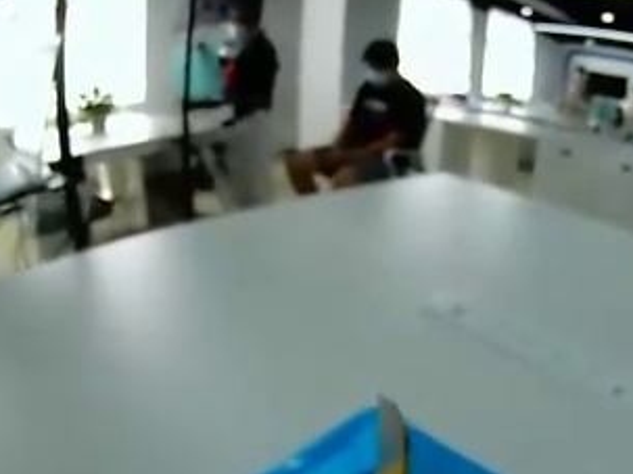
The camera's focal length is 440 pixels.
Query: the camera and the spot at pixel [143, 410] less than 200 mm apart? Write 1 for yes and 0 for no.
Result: 0
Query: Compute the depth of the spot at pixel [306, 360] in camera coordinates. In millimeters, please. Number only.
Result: 398
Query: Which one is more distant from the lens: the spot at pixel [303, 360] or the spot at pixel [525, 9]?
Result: spot at pixel [525, 9]
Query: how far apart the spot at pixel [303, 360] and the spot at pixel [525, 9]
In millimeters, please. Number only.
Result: 5784
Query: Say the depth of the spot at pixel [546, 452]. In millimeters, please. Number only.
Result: 270
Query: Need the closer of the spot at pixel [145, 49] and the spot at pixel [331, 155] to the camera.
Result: spot at pixel [331, 155]
